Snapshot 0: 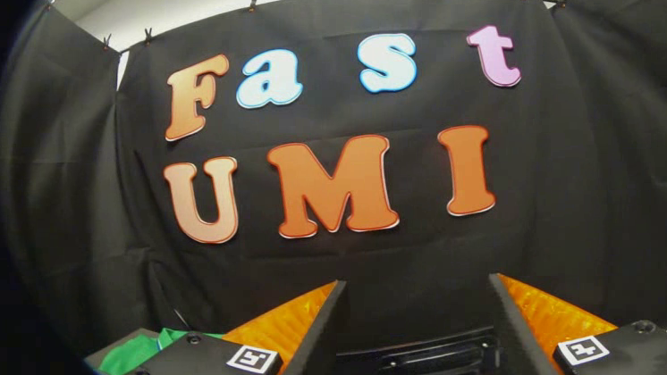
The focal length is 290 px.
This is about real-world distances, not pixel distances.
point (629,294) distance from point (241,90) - 169.3cm
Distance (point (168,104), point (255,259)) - 76.5cm
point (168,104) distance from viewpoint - 102.0cm
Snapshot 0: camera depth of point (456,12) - 90.3cm
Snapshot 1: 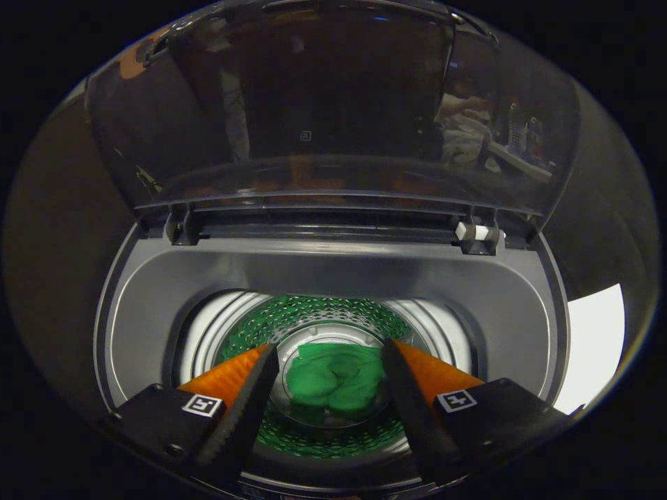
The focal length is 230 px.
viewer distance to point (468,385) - 7.6cm
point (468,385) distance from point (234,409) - 10.8cm
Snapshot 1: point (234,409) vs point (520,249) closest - Point (234,409)
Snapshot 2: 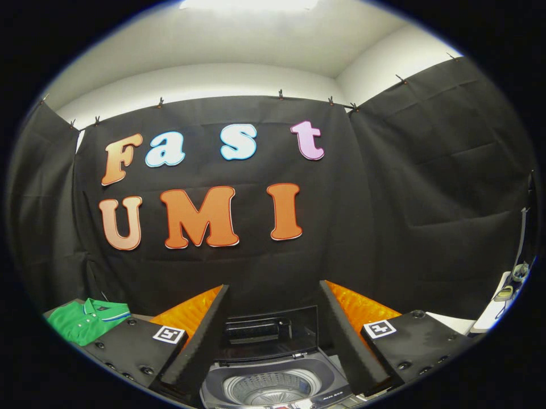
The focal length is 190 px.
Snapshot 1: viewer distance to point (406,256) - 14.3cm
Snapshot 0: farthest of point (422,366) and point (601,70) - Point (601,70)
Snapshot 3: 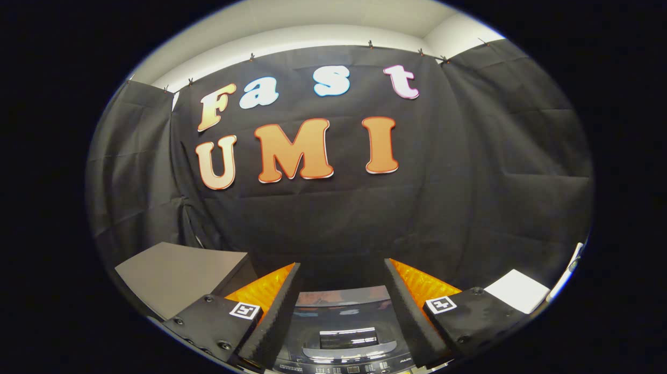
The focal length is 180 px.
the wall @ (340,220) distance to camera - 85.0cm
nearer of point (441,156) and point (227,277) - Point (227,277)
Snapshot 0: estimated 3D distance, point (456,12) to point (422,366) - 132.1cm
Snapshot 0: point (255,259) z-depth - 94.2cm
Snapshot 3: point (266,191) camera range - 84.8cm
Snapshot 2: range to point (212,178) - 89.6cm
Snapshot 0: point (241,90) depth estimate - 98.2cm
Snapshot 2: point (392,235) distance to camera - 88.9cm
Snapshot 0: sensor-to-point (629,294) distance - 58.2cm
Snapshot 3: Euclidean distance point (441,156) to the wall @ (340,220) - 66.0cm
